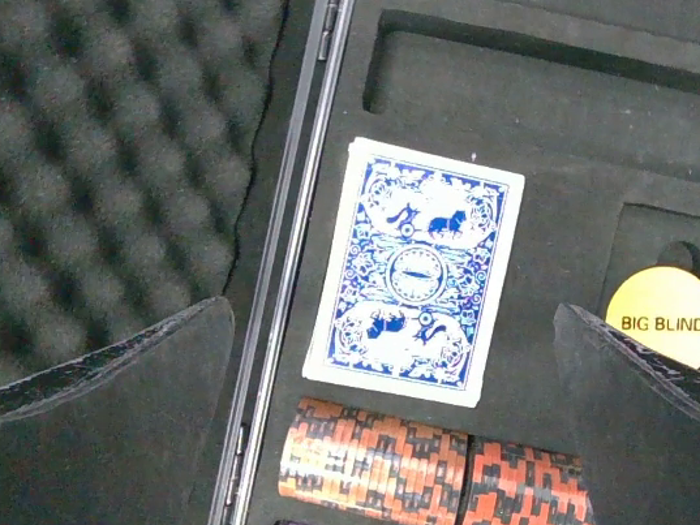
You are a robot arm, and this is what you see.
Quick check: the blue-backed card deck at column 429, row 206 wider than 12 cm? no
How far is the blue-backed card deck at column 429, row 206 from the yellow disc at column 662, row 309? In centimeters, please. Just the number. 10.7
What's the range from the camera to the blue-backed card deck at column 429, row 206? In centimeters, please. Just the number. 21.1
